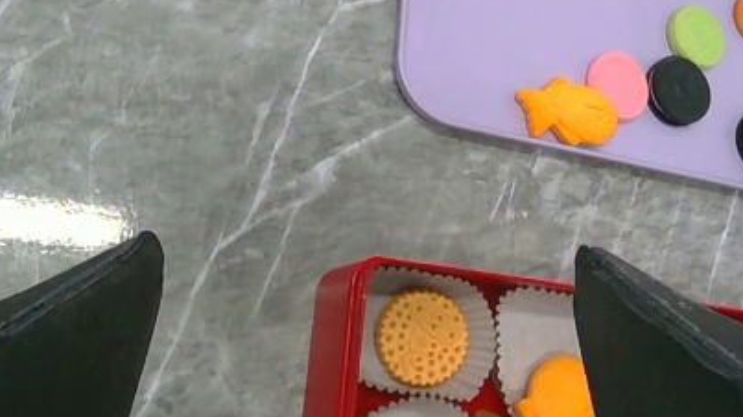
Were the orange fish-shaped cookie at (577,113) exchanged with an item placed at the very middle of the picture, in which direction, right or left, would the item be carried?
right

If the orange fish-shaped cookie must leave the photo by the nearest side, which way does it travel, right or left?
right

